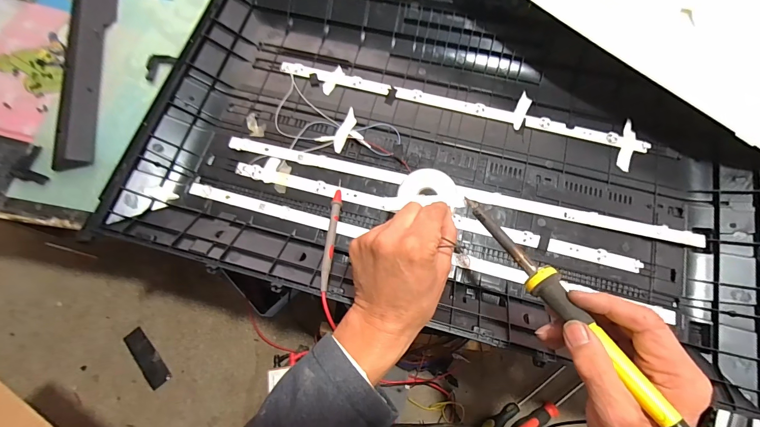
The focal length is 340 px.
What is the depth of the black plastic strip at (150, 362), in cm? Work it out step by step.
Edge pixels: (131, 331), (163, 384)
Actual size ≈ 11.3 cm
Size in the image = √((163 − 131)² + (384 − 331)²) = 62 px
Depth = focal length × actual size ÷ size in the image = 340 × 11.3 ÷ 62 = 62.0 cm
